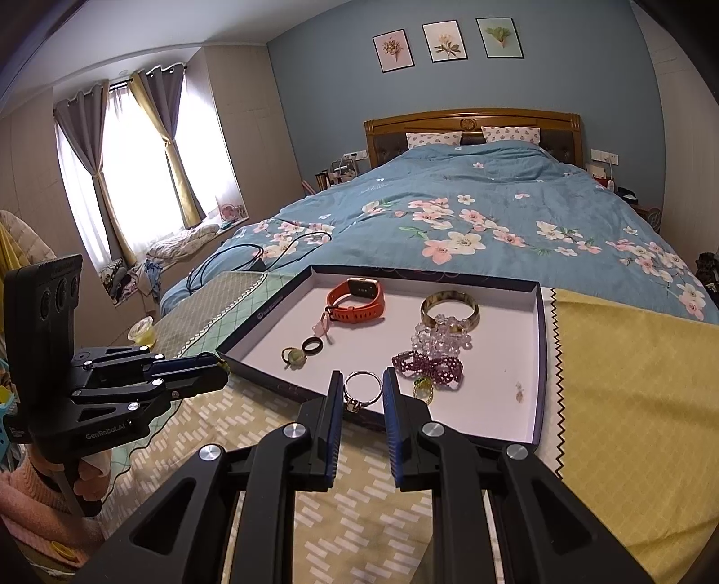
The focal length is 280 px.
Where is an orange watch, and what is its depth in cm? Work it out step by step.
Location: (358, 286)
Edge pixels: (326, 300), (384, 300)
Size in the image = 384 - 326 = 58 px
Real size ≈ 7.0 cm
Depth = focal length · real size / size in the image = 280 · 7.0 / 58 = 33.8 cm
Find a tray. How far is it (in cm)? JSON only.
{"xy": [508, 353], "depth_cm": 22.2}
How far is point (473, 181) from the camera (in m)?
1.061
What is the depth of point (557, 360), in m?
0.198
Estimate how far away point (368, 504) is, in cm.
14.7
